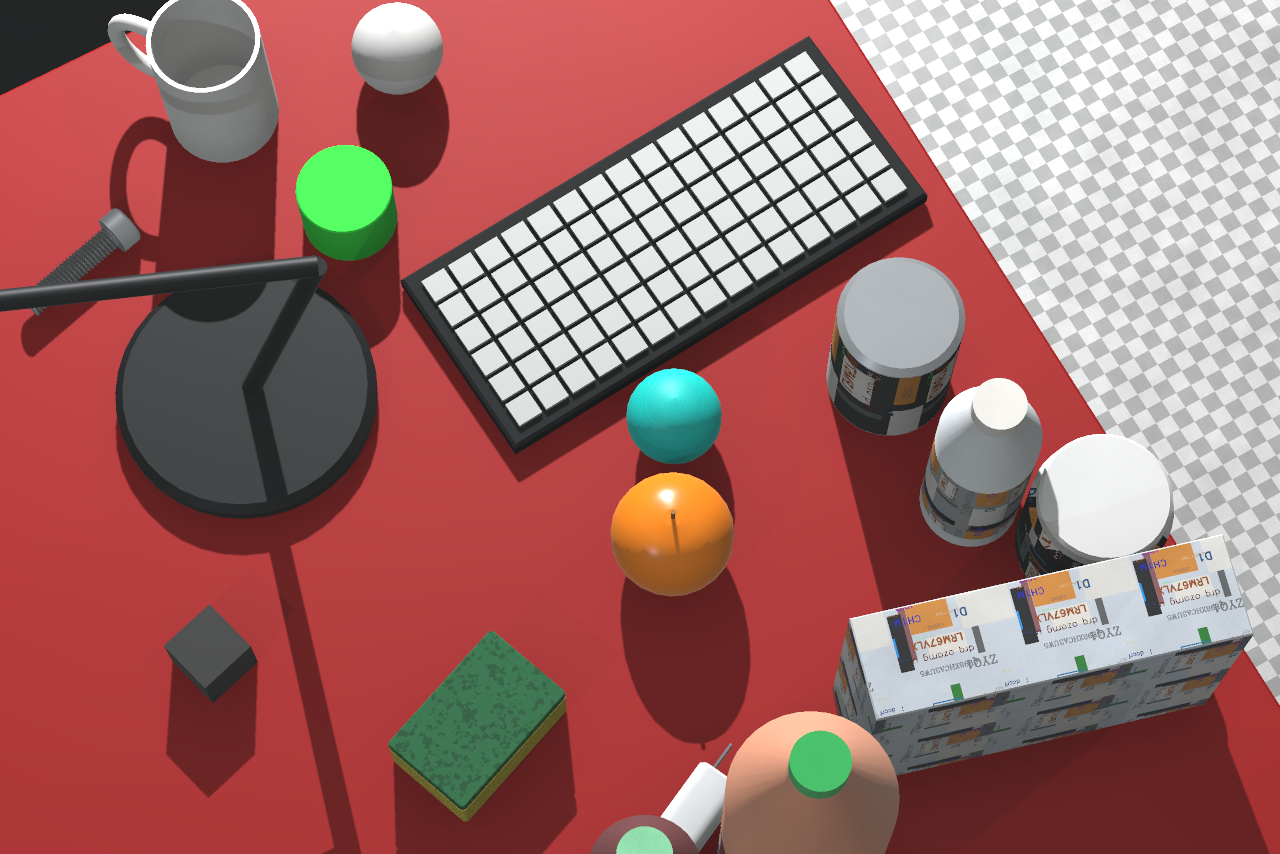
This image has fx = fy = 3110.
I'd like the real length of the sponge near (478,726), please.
0.09 m
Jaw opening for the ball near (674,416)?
0.06 m
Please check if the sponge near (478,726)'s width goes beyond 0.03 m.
yes
